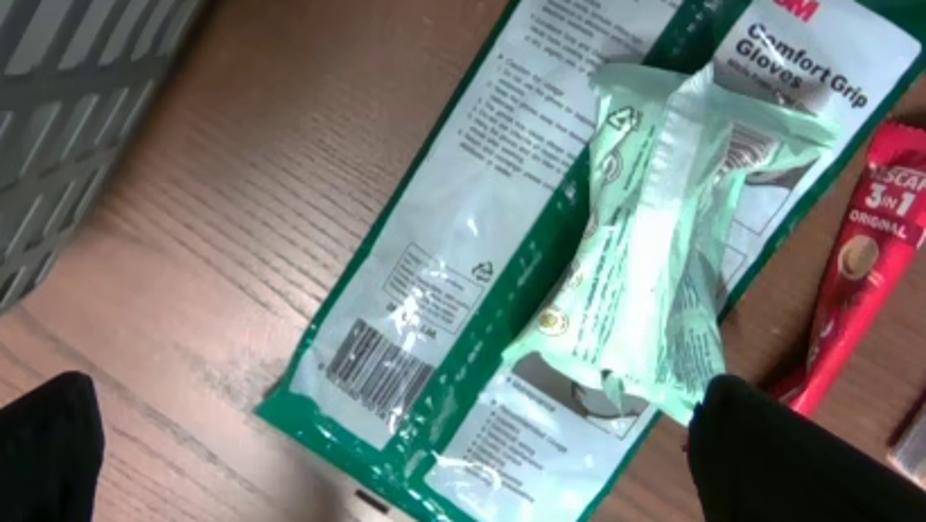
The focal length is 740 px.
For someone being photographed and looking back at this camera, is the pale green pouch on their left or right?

left

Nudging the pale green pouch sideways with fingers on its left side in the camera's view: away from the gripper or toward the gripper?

away from the gripper

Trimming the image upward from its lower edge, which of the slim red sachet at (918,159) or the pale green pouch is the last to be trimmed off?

the slim red sachet

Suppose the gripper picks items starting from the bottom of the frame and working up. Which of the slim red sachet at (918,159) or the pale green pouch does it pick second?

the slim red sachet

